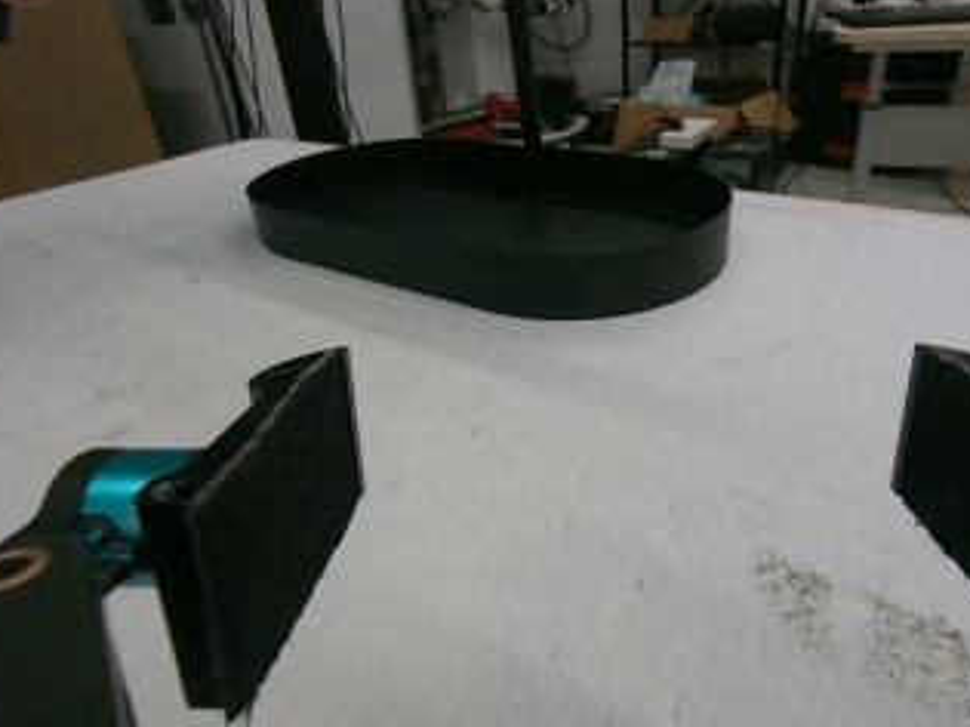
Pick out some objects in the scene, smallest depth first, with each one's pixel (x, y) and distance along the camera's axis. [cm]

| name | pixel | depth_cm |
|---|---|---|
| black oval tray | [472, 223] | 40.2 |
| cardboard box | [734, 100] | 264.4 |
| cardboard box | [660, 29] | 286.8 |

